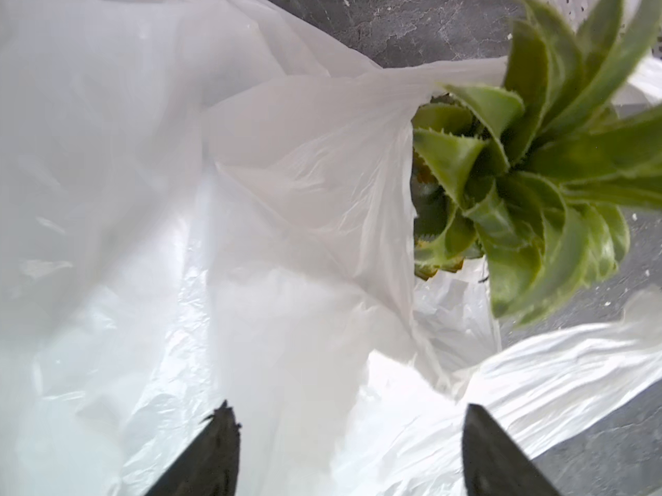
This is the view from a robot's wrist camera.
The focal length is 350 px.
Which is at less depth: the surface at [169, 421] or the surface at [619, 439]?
The surface at [169, 421].
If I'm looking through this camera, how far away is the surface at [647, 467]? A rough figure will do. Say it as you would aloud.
Thirty-five centimetres.
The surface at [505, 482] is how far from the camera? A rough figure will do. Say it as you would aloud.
Seven centimetres.
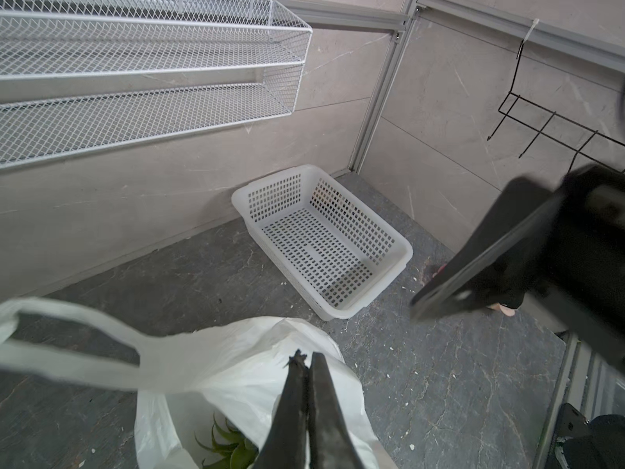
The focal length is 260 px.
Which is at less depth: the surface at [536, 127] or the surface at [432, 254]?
The surface at [536, 127].
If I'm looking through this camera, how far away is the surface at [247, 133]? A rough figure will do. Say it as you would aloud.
Fifty-nine centimetres.
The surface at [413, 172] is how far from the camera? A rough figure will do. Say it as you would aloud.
Eighty-three centimetres.
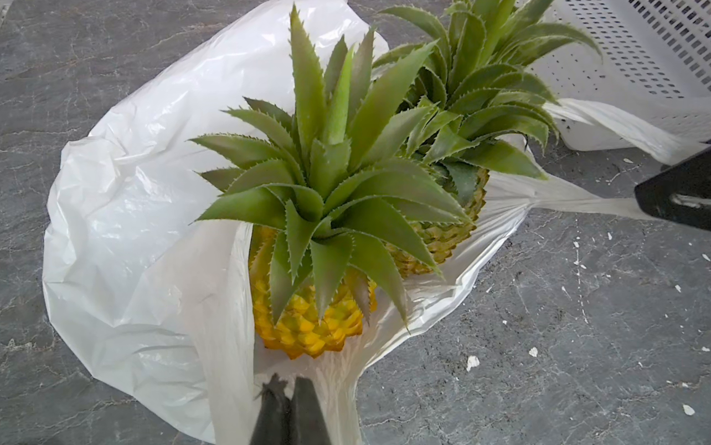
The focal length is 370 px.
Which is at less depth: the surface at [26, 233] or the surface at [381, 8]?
The surface at [26, 233].
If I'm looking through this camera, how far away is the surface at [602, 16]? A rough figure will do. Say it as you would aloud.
Fifty-six centimetres.
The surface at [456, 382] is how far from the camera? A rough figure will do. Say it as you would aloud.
Thirty-one centimetres.
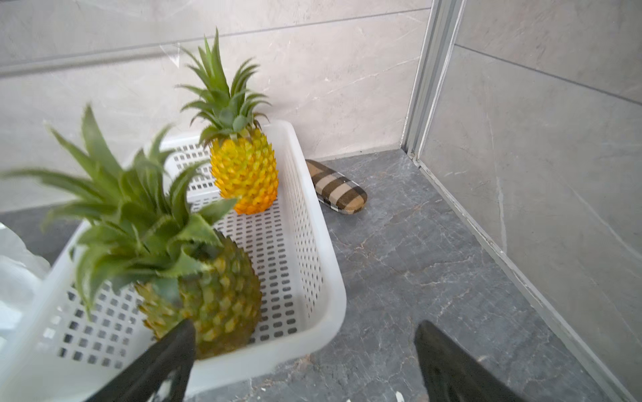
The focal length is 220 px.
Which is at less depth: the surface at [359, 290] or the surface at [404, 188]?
The surface at [359, 290].
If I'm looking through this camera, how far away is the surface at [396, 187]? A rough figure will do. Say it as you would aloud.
Forty-one centimetres.
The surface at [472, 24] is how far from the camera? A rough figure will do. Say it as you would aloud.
Thirty-six centimetres.
